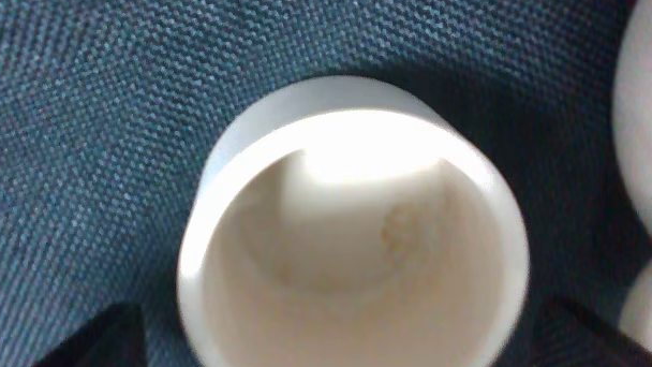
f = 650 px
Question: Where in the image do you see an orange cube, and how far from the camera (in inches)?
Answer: not visible

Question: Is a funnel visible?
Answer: no

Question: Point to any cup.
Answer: (352, 259)

